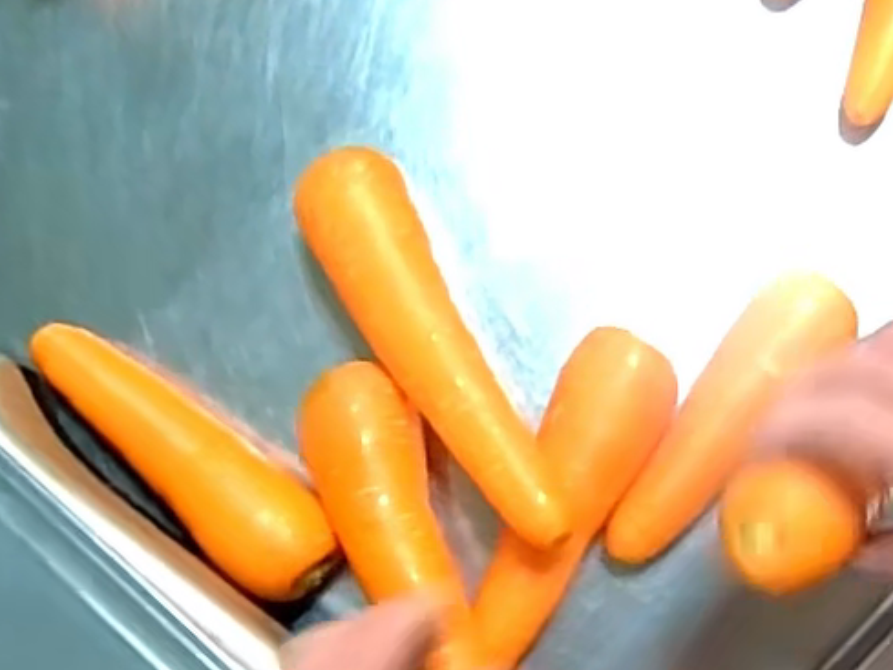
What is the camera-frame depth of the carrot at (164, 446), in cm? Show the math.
Edge pixels: (57, 323), (304, 595)
Actual span parallel to the image plane ~ 15.7 cm
Span in the image = sqrt((304 - 57)**2 + (595 - 323)**2) = 367 px
Focal length ~ 1160 px
Distance from the camera = focal length * actual span / span in the image = 1160 * 15.7 / 367 = 49.6 cm
